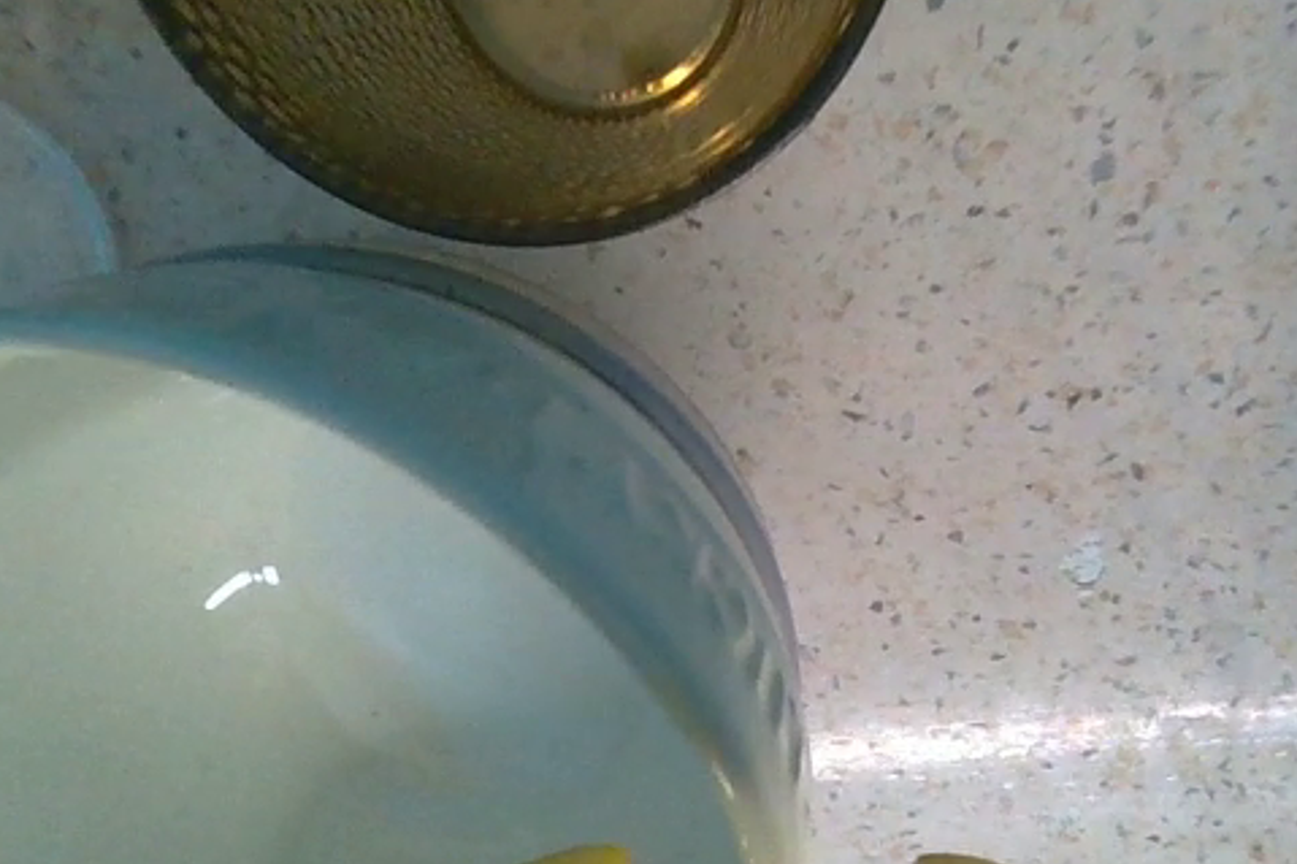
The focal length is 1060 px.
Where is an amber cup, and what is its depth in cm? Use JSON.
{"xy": [597, 12], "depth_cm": 16.5}
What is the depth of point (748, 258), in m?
0.179
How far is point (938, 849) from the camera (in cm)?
21.9
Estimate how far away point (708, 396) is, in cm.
18.7
